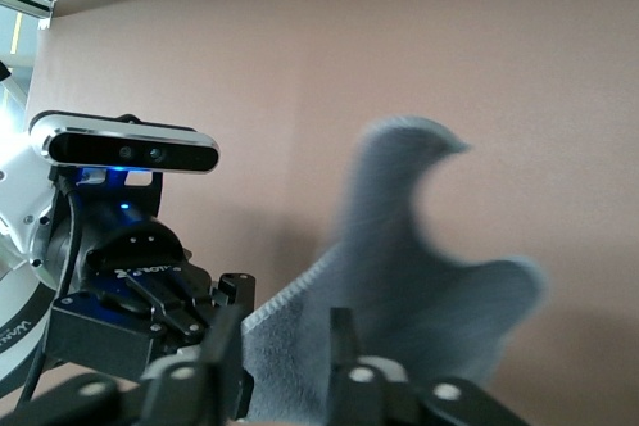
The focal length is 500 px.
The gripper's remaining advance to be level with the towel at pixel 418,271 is 4 cm.
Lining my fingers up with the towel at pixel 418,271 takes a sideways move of 5 cm right.
